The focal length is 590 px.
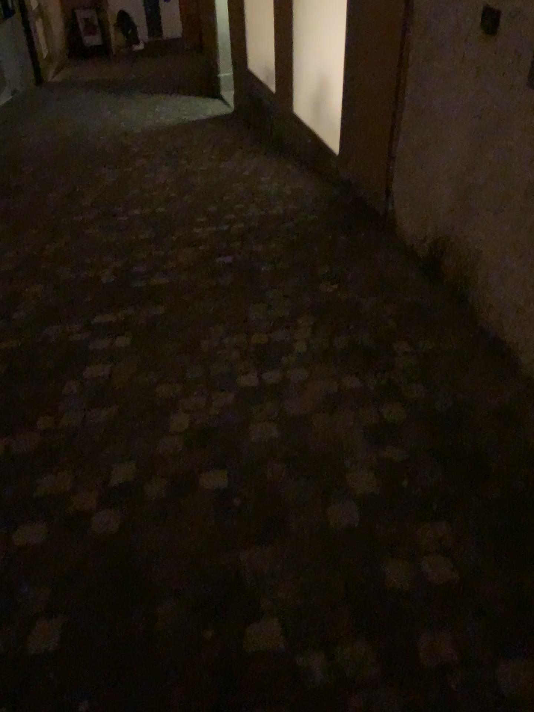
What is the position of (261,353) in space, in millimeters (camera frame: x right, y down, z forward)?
(-17, 19, 2340)

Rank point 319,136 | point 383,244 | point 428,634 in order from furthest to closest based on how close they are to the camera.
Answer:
point 319,136
point 383,244
point 428,634

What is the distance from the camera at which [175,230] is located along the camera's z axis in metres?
3.64

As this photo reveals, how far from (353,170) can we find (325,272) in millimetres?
1248

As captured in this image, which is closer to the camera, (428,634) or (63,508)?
(428,634)

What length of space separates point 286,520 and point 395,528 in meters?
0.29

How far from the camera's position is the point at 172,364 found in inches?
90.8

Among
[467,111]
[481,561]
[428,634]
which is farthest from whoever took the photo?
[467,111]

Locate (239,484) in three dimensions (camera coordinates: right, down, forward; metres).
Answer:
(-0.08, 0.39, 1.72)

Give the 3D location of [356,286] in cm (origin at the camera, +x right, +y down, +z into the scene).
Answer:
(43, -29, 281)

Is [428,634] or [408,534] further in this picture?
[408,534]

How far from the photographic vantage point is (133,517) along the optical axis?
64.6 inches

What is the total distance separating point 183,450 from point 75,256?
194cm

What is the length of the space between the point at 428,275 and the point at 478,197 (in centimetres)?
56

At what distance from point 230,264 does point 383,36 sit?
1624 mm

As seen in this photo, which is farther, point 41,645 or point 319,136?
point 319,136

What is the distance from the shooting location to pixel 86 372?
90.1 inches

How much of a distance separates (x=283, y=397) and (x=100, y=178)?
137 inches

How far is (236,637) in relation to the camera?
1310mm

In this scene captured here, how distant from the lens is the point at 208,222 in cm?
373

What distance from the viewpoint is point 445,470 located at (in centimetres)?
173

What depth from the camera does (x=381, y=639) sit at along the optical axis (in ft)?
4.24

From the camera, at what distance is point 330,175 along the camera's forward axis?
440cm
